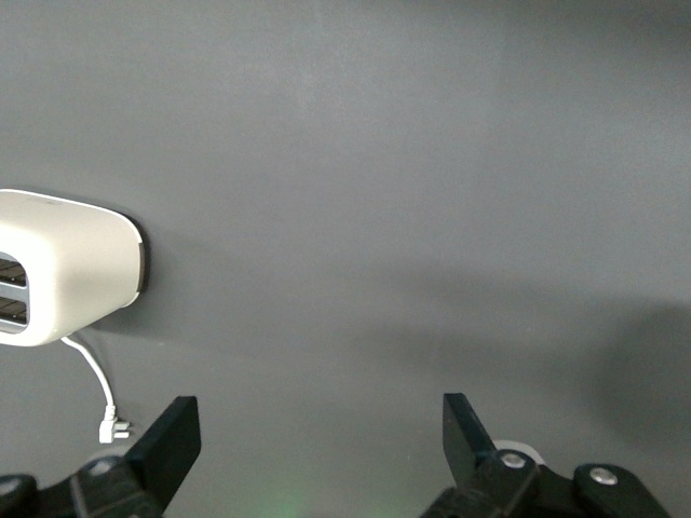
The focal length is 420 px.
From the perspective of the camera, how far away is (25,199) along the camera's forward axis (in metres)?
0.520

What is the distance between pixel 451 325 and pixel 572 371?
0.551 feet

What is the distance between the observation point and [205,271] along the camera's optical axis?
22.16 inches

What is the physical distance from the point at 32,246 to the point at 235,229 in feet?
0.703

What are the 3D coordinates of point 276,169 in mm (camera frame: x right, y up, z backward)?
(-89, 116, -517)

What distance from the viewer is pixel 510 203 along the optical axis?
49.5 centimetres

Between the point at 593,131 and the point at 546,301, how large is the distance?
0.673 feet

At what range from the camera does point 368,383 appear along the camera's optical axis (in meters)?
0.576

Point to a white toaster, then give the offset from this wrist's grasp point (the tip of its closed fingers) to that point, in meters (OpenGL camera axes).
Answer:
(64, 270), offset (-0.282, 0.055, -0.263)

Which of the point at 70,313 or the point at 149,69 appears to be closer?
the point at 70,313

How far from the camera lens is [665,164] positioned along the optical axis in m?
0.465

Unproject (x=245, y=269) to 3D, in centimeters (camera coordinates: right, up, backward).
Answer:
(-13.7, -0.7, -55.5)

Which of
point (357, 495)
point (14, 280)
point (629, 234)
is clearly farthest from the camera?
point (357, 495)

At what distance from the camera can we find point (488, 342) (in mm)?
541

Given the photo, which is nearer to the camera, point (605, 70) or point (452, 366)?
point (605, 70)

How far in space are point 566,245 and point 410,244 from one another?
18.5 centimetres

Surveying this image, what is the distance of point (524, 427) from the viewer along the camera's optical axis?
0.565m

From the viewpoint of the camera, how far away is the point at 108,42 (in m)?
0.503
